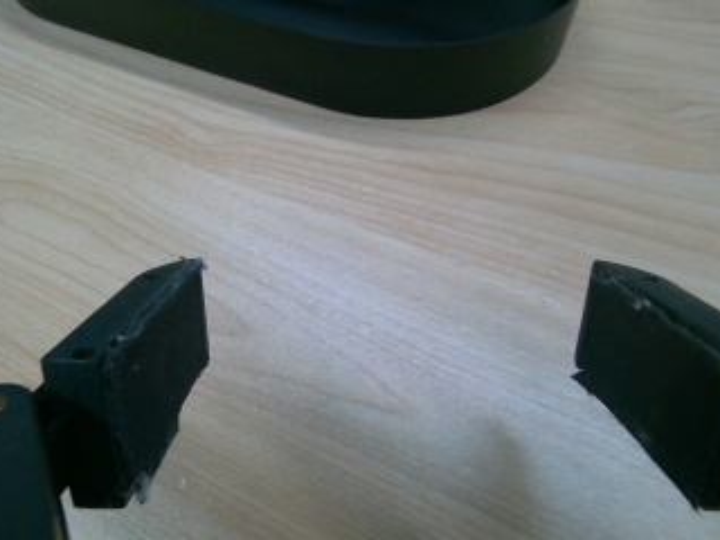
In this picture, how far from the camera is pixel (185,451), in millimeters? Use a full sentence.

Pixel (185,451) lies at roughly 117 mm from the camera.

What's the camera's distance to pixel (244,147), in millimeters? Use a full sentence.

The distance from the camera to pixel (244,147) is 178 mm.

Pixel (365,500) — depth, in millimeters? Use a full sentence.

Along the camera's viewing axis, pixel (365,500) is 111 mm out.

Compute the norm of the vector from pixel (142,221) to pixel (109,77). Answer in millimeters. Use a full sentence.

The straight-line distance between pixel (142,221) and pixel (109,77) is 86 mm.

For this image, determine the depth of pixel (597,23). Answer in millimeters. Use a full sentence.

Pixel (597,23) lies at roughly 223 mm from the camera.

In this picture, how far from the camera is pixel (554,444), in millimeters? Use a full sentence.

The picture puts pixel (554,444) at a depth of 118 mm.

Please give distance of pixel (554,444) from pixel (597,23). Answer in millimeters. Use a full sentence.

Going straight from pixel (554,444) to pixel (597,23) covers 197 mm.

